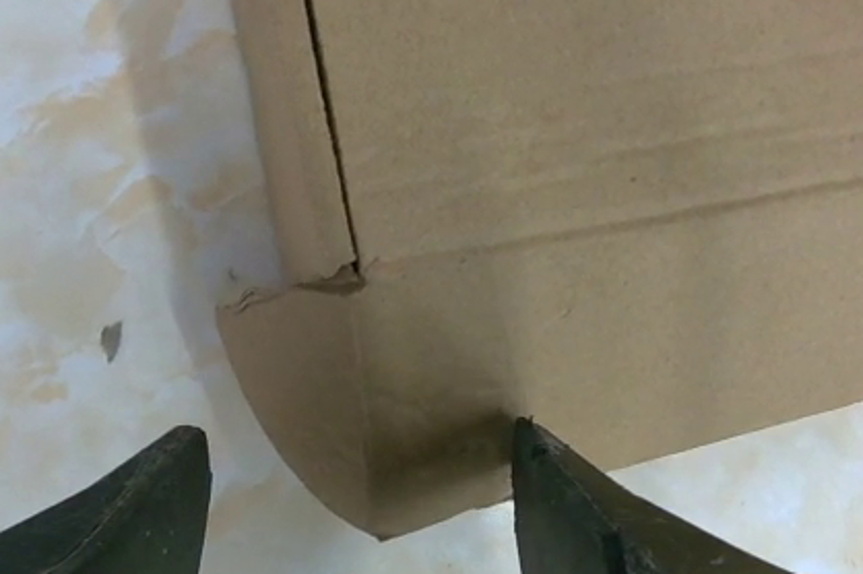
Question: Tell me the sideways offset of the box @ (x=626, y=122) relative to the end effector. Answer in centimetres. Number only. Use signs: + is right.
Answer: +4.7

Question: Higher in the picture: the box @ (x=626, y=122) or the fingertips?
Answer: the box @ (x=626, y=122)

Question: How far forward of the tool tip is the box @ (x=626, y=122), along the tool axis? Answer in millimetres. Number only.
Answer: 38

